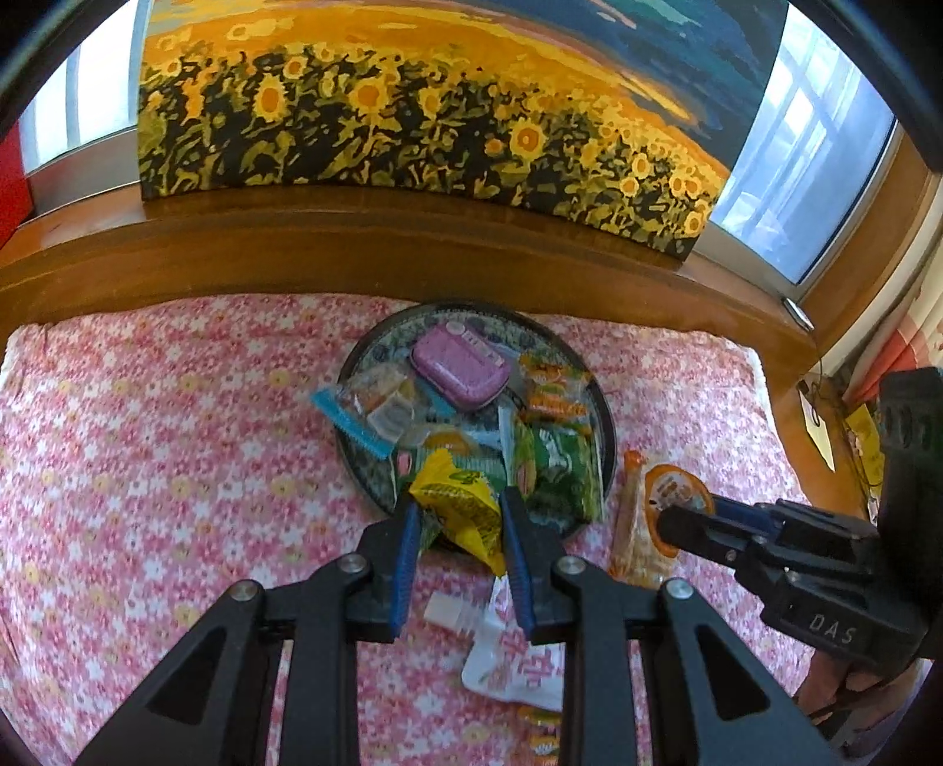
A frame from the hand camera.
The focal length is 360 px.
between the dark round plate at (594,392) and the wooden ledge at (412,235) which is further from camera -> dark round plate
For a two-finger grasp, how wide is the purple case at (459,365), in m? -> 0.060
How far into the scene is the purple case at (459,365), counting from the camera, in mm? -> 218
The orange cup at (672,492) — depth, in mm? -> 140
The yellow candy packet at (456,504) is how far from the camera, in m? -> 0.109
